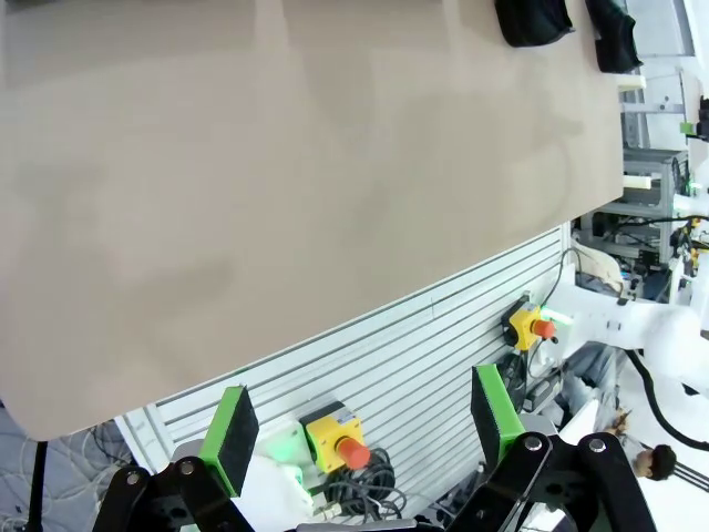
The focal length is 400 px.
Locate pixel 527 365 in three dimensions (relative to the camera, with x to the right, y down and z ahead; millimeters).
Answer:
(421, 230, 922)

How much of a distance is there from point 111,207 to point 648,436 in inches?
151.57

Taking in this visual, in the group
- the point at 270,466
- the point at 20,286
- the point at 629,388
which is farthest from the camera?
the point at 629,388

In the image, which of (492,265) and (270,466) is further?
(492,265)

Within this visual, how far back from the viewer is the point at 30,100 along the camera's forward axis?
207 mm

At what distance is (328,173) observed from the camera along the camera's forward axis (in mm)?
374

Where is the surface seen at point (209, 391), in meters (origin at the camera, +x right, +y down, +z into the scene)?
(-0.196, 0.157, 0.489)

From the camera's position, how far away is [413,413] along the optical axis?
2.383 ft

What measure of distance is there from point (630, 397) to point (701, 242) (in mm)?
1525

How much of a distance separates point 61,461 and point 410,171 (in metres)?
1.373

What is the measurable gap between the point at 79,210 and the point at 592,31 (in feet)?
3.189

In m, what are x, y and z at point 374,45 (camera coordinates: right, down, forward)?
(0.017, -0.237, 0.374)

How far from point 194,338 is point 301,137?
0.203 meters

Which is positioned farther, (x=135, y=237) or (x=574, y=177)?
(x=574, y=177)

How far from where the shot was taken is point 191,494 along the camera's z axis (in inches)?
3.41

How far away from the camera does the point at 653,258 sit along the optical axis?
7.277 feet

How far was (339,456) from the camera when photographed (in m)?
0.536

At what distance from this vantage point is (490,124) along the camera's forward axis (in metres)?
0.498

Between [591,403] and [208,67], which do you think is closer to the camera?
[208,67]

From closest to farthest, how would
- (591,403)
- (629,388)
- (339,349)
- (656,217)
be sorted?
(339,349) < (591,403) < (656,217) < (629,388)

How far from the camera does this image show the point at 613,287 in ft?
6.270

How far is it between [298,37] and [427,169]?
20.6 centimetres

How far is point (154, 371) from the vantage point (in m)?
0.309
